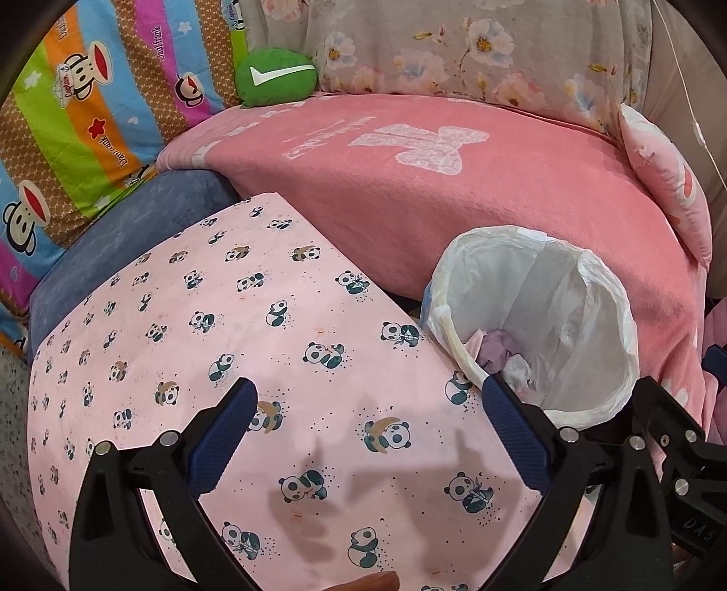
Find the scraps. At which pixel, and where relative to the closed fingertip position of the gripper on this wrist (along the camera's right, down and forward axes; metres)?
[500, 352], offset (0.201, 0.050, 0.264)

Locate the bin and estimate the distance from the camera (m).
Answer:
(545, 291), 0.335 m

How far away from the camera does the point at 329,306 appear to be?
275 millimetres

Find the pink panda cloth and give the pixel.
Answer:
[227,318]

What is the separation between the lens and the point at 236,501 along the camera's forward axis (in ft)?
0.505

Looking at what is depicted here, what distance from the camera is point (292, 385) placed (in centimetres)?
22.1

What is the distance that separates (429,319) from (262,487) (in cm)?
19.7

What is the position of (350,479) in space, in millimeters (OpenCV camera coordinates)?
(-14, 130, 170)

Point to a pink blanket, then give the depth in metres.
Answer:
(454,182), 0.349 metres

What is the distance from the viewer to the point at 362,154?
1.346 feet

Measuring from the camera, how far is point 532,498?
14.1 centimetres

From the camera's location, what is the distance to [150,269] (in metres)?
0.338

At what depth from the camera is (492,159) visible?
403 millimetres

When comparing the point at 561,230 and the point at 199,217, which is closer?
the point at 561,230

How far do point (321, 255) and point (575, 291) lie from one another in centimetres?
33.0

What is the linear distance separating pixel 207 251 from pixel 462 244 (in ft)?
1.119

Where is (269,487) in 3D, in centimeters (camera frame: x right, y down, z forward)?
(-7.5, 14.1, 16.4)

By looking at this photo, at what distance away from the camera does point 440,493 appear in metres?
0.158

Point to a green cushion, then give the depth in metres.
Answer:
[276,78], 0.822 metres

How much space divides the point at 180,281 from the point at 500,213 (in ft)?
1.421

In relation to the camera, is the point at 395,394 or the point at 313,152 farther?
the point at 313,152

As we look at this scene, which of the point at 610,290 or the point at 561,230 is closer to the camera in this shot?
the point at 610,290
